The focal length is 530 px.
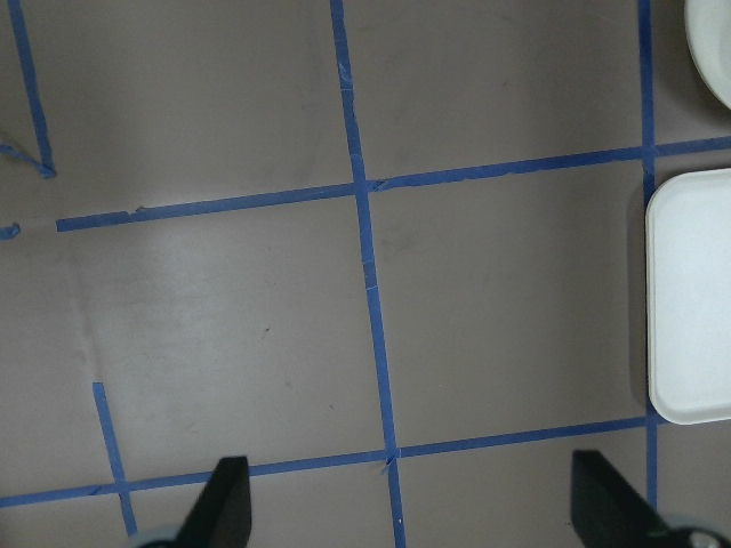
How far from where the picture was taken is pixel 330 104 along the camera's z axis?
16.59 inches

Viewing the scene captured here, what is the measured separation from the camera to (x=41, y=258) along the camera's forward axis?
437mm

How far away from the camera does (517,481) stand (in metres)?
0.490

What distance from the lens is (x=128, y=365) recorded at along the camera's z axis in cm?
45.8

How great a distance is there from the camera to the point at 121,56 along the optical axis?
0.410 m

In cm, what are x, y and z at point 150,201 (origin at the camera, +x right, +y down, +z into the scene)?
(-17.7, -5.9, 43.1)

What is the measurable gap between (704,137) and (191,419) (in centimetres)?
49.6

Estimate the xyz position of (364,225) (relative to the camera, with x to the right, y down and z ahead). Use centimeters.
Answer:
(-0.2, -4.0, 44.1)

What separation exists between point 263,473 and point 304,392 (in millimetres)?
87

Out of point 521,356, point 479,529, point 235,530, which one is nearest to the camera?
point 235,530

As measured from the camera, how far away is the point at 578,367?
18.48 inches

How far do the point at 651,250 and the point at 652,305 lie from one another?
0.158 ft

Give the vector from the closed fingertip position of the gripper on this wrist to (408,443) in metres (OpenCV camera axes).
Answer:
(0.025, 0.095, 0.319)

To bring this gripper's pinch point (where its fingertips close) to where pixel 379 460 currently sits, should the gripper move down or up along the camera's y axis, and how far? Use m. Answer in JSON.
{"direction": "down", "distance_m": 0.112}

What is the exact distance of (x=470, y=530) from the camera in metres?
0.499

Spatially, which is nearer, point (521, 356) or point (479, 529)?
point (521, 356)

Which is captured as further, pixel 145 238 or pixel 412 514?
pixel 412 514

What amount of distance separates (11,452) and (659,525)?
21.00 inches

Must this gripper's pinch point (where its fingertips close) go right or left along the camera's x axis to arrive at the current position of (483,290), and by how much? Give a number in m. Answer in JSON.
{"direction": "right", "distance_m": 0.087}

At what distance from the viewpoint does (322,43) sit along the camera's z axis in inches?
16.24

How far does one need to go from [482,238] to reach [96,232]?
31.9 cm

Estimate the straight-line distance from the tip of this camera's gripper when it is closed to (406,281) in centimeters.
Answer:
29.6

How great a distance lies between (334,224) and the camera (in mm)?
440

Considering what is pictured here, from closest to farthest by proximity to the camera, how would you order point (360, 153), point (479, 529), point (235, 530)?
point (235, 530), point (360, 153), point (479, 529)

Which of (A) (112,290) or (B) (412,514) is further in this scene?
(B) (412,514)

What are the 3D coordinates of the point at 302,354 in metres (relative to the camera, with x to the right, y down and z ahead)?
(-0.057, 0.070, 0.461)

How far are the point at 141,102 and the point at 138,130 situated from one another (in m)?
0.022
